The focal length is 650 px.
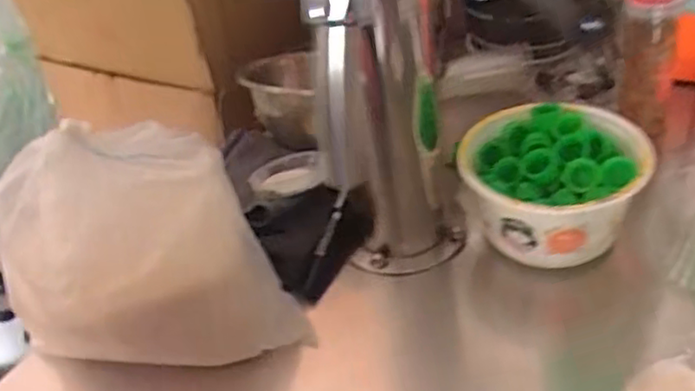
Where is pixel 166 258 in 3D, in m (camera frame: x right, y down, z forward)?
(-0.146, 0.051, 0.529)

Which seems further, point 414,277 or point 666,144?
point 666,144

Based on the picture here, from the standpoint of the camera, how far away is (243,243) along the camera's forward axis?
0.574 meters

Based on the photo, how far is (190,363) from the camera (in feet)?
1.902

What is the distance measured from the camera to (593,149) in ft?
2.005

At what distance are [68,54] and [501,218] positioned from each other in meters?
1.001

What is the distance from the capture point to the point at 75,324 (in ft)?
1.762

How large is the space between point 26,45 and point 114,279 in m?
1.045

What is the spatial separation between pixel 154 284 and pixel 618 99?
1.924 ft

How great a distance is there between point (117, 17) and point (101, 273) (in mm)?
731

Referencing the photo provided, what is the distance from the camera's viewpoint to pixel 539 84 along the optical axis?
2.900ft

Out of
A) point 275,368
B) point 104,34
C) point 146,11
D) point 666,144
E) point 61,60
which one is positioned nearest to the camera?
point 275,368

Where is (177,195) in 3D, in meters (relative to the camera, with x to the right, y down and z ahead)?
(-0.142, 0.000, 0.550)

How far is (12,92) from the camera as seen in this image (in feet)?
4.661

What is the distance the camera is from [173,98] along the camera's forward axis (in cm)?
114.1

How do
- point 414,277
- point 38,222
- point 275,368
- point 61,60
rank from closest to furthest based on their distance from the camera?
point 38,222
point 275,368
point 414,277
point 61,60

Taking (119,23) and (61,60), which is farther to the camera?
(61,60)

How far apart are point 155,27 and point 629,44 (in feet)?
2.364

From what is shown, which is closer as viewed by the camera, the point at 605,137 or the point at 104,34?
the point at 605,137

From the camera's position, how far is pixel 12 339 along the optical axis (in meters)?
1.417

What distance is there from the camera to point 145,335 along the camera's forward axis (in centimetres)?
53.7

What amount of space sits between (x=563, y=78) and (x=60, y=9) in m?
0.929

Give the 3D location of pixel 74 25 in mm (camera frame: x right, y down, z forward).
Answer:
(-505, -314, 1219)
